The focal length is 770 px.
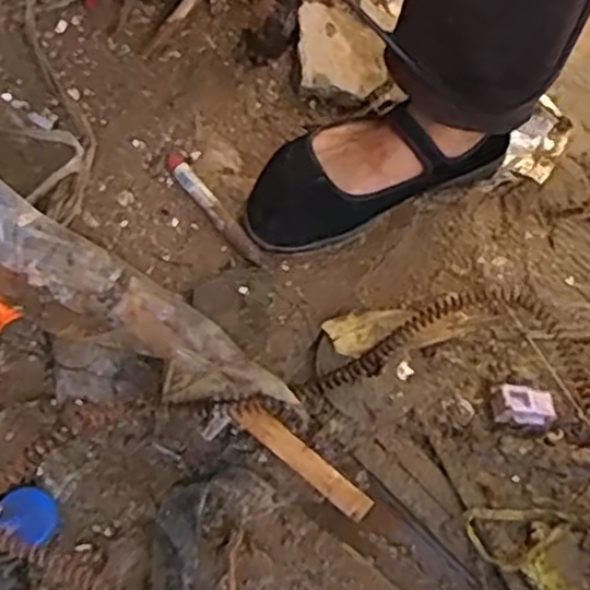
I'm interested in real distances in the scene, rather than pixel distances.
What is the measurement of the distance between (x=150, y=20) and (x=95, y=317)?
0.307 m

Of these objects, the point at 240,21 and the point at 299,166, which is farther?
the point at 240,21

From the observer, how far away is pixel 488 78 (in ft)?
1.745

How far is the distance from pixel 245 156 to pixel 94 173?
0.125m

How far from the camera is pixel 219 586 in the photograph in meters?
0.511

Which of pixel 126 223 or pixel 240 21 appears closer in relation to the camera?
pixel 126 223

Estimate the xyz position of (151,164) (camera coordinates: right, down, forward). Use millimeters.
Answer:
(-119, -108, 637)

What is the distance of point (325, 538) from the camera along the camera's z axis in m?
0.532

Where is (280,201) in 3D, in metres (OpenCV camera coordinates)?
(-0.012, -0.073, 0.603)

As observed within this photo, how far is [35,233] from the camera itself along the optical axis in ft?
1.797

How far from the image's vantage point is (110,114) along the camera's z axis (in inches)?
25.78

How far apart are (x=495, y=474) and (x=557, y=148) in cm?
29.8

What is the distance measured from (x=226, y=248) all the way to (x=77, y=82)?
20.5 centimetres

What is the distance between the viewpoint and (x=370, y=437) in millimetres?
559

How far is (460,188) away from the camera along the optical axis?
659 millimetres

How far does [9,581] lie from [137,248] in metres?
0.251

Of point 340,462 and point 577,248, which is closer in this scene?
point 340,462

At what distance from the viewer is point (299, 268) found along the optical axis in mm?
614

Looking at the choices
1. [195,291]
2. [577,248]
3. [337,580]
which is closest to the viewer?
[337,580]

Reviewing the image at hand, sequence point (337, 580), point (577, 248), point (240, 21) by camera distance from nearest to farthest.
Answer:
point (337, 580) < point (577, 248) < point (240, 21)

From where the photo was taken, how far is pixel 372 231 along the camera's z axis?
63.7 centimetres

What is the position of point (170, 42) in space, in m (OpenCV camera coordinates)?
(-0.113, -0.230, 0.699)
